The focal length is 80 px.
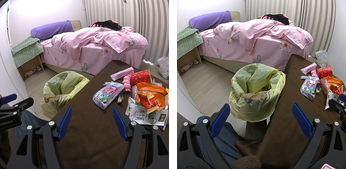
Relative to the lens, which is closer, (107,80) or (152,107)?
(152,107)

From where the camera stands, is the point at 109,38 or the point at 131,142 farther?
the point at 109,38

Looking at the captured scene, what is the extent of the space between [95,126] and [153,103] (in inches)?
6.64

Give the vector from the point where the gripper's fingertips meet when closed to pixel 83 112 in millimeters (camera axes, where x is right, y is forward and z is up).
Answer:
(-16, 106, -44)

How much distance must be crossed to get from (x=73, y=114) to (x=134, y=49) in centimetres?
58.6

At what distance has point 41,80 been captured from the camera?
1.385 metres

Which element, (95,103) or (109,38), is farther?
(109,38)

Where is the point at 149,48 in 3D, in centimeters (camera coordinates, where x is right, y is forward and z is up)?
(160.6, 137.1, 94.2)

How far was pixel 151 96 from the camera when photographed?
0.165m

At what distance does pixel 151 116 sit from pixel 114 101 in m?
0.135

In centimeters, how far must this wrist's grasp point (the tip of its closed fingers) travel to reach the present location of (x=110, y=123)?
11.4

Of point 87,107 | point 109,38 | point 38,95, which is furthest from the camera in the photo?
point 38,95

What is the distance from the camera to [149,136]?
0.160ft

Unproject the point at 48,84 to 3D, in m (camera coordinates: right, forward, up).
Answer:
(-0.194, 0.400, 0.004)

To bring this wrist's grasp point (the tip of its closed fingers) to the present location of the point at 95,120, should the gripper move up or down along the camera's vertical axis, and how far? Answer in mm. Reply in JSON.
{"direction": "down", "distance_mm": 61}

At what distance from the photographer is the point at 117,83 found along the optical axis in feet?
0.861

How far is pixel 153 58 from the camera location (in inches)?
55.42

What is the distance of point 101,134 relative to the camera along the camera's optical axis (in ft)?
0.584

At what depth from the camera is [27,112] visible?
0.342 meters

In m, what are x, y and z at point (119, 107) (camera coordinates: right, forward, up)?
(0.111, 0.233, -0.075)

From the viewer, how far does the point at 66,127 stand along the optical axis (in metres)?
0.086

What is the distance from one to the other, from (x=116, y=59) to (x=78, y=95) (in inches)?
14.74

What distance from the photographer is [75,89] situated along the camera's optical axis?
0.325 meters

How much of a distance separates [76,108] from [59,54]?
0.946 m

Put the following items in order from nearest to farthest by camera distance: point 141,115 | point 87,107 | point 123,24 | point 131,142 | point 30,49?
point 131,142, point 141,115, point 87,107, point 30,49, point 123,24

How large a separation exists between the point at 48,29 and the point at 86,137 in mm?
2220

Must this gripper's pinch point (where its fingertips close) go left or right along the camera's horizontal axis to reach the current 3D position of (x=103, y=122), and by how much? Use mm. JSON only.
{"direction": "right", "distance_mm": 39}
